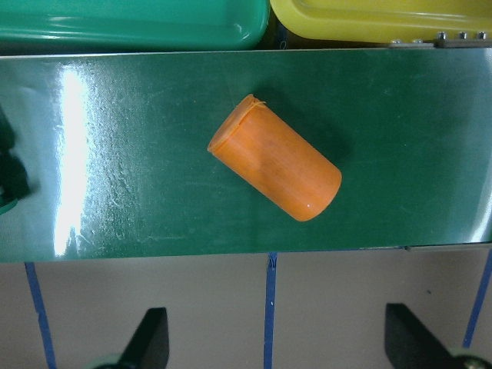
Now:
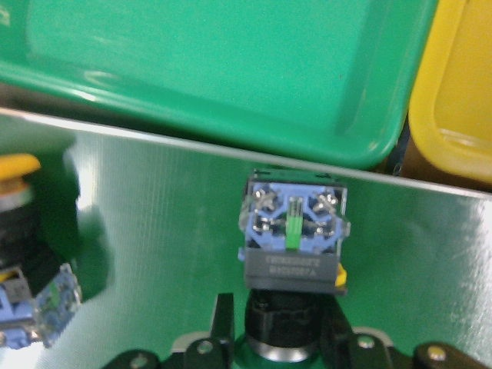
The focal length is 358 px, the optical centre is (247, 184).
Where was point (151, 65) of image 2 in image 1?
out of view
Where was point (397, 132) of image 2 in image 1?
[265, 14]
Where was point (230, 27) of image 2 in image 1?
out of view
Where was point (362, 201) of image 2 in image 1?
[230, 71]
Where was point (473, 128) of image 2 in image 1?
out of view
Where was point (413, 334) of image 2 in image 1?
hidden
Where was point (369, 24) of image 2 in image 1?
out of view
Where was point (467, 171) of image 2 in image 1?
[325, 34]
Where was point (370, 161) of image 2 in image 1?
[251, 42]
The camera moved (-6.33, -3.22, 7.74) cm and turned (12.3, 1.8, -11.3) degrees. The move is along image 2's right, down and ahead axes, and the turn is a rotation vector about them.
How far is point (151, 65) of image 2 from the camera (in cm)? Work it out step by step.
Match in image 1: out of view, so can't triangulate
Depth by eye ≈ 22.0 cm
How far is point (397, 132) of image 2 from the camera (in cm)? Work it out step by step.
Match in image 1: (265, 14)
Lens distortion: small
Without the rotation = (265, 14) rotated by (-12.3, -1.8, 11.3) degrees = (276, 106)
Disparity in x = 276 − 397 = -121 px
Pixels from centre = 276 − 247 = 29 px
Depth = (focal length × move right − pixels from centre × move ahead) ÷ disparity = (358 × (-6.33) − 29 × 7.74) ÷ (-121) = (-2266.14 − 224.46) ÷ (-121) = -2490.6 ÷ (-121) = 20.6 cm
